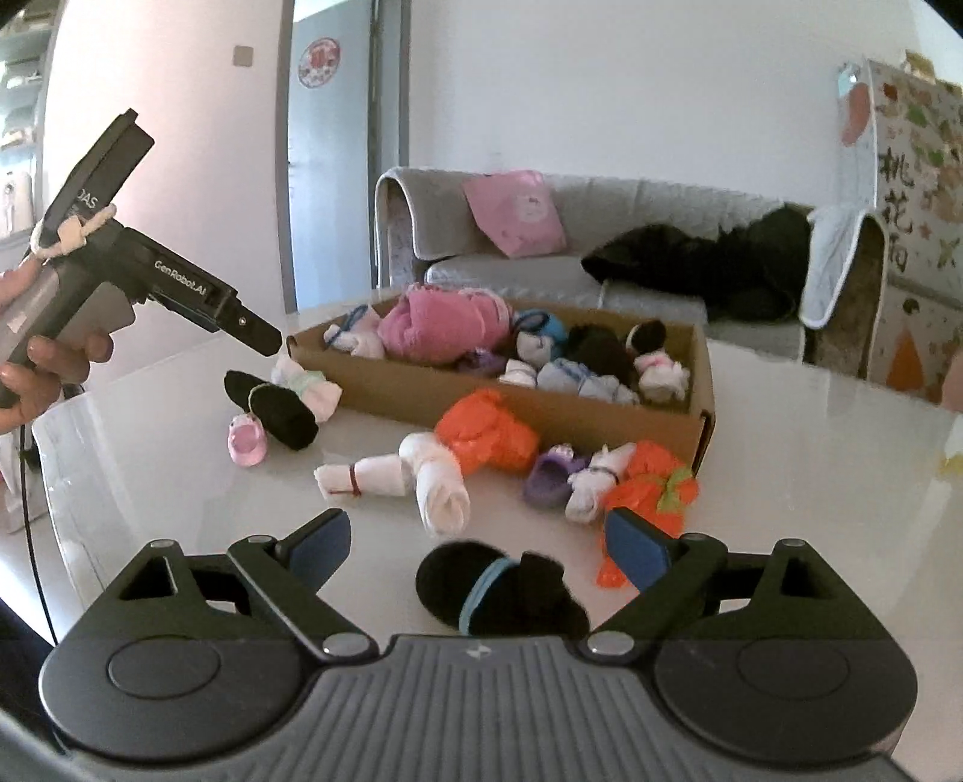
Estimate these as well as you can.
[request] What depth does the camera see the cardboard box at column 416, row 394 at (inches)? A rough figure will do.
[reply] 12 inches.
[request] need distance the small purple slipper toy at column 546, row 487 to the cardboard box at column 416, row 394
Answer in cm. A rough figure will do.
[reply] 12 centimetres.
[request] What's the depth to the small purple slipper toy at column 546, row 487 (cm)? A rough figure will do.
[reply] 23 centimetres.
